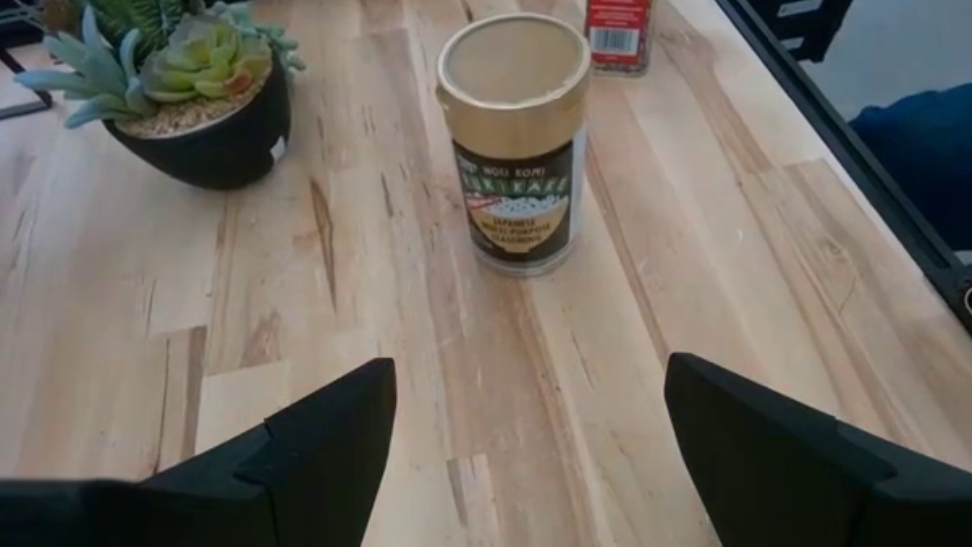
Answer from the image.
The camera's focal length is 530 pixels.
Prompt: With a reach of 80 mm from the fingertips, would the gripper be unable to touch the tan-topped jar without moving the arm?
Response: yes

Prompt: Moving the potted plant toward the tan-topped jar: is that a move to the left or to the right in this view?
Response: right

